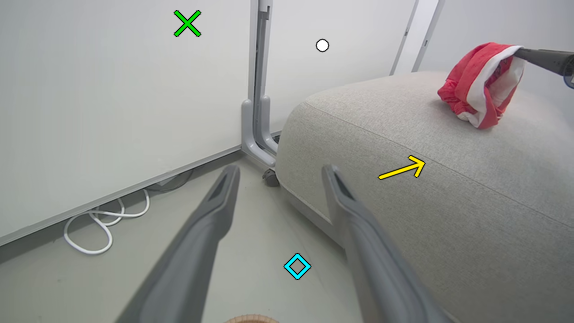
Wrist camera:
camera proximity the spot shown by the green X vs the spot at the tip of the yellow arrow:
The spot at the tip of the yellow arrow.
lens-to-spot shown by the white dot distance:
835 mm.
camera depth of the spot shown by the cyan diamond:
515 mm.
